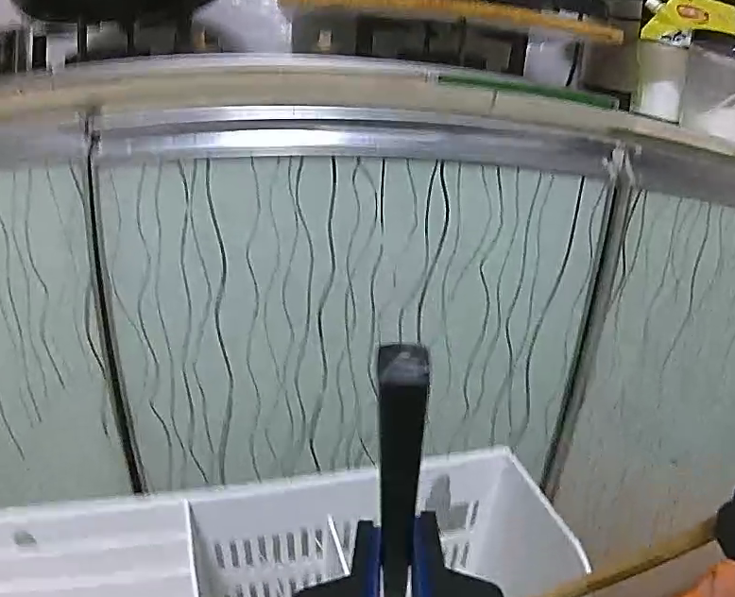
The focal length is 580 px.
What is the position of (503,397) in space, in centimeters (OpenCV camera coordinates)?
(13.5, 9.6, 56.2)

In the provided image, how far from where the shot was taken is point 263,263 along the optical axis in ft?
1.60

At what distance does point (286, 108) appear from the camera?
1.445ft

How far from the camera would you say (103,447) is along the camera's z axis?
1.761 feet

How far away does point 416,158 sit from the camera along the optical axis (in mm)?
465

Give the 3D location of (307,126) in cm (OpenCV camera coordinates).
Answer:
(-4.7, -13.8, 44.6)

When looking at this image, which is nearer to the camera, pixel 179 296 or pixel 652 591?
pixel 179 296

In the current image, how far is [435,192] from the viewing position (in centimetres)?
47.8

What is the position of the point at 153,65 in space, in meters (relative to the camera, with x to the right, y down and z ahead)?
(-0.200, -0.227, 0.497)

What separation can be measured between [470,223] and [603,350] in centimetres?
18.6

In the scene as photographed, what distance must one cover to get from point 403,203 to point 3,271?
361 mm

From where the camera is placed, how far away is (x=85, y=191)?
44.0 cm

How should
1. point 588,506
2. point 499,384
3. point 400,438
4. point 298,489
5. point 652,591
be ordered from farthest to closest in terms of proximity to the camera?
1. point 652,591
2. point 588,506
3. point 499,384
4. point 298,489
5. point 400,438

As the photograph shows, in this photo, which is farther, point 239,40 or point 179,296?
point 239,40

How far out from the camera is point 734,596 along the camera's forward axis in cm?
58.5

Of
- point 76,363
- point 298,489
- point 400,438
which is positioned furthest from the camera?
point 76,363

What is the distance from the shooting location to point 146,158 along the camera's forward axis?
1.445 feet

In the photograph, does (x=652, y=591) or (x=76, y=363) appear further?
(x=652, y=591)

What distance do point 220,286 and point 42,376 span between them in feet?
0.67

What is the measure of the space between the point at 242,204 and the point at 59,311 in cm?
19.5

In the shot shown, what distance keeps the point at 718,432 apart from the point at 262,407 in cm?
53.5

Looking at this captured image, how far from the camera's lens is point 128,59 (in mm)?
703

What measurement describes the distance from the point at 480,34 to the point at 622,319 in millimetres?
442
